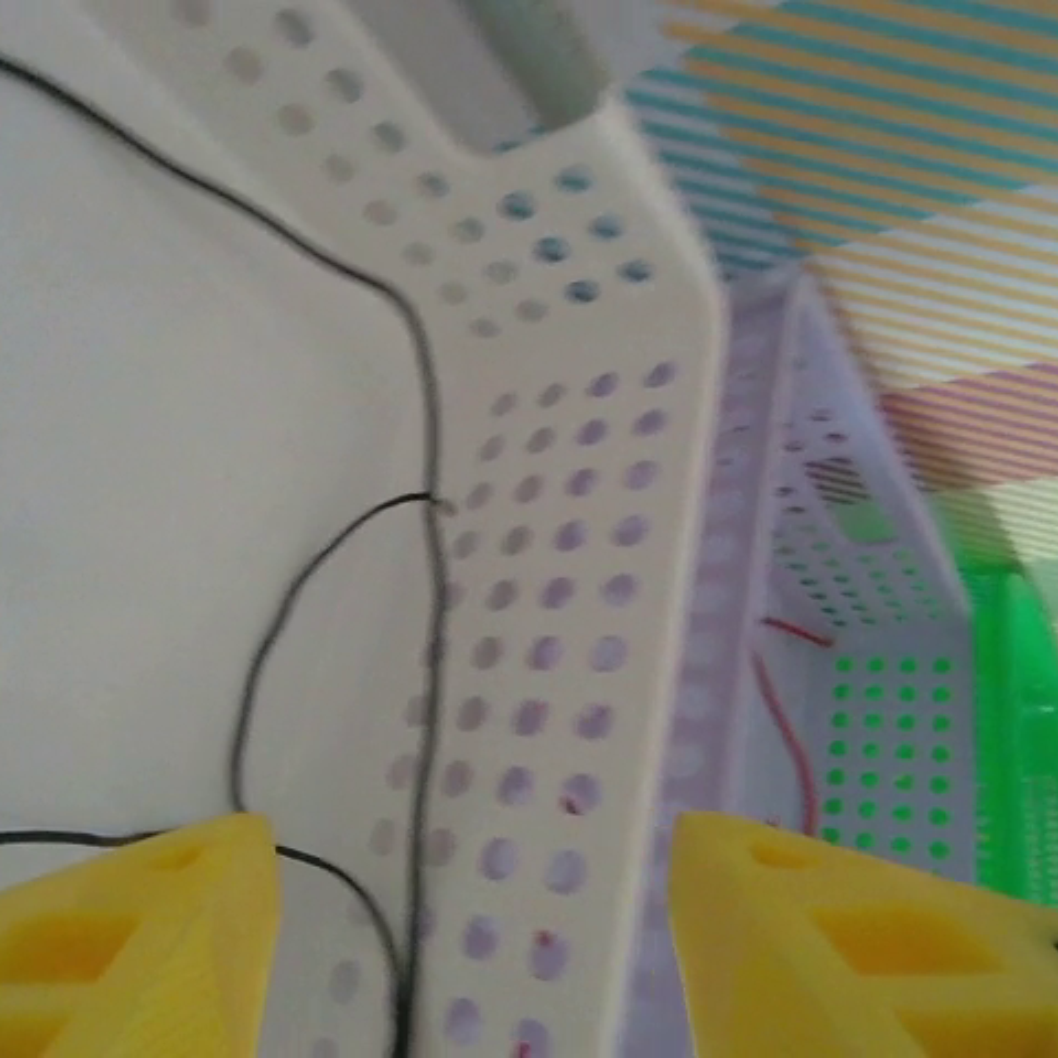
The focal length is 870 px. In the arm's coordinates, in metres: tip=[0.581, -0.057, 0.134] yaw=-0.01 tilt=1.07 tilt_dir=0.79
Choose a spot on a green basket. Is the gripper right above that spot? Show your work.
Green basket: at (1010, 651)
Where the gripper would land: (30, 812)
Error right in the picture ≈ 0.396 m
Error up in the picture ≈ 0.047 m
Picture right, in the arm's axes = (cos(yaw), sin(yaw)) = (cos(-0.01), sin(-0.01)) = (1.000, -0.010)
Picture up, in the arm's axes = (-sin(yaw), cos(yaw)) = (0.010, 1.000)
Move = error right · picture right + error up · picture up = 0.396 · (1.000, -0.010) + 0.047 · (0.010, 1.000) = (0.396, 0.043) m
New position = tip + move = (0.581, -0.057) + (0.396, 0.043) = (0.977, -0.014) m
Distance to move = √(0.396² + 0.043²) = 0.398 m
Lined up (within 0.02 m)? 0.398 ≥ 0.02, so no
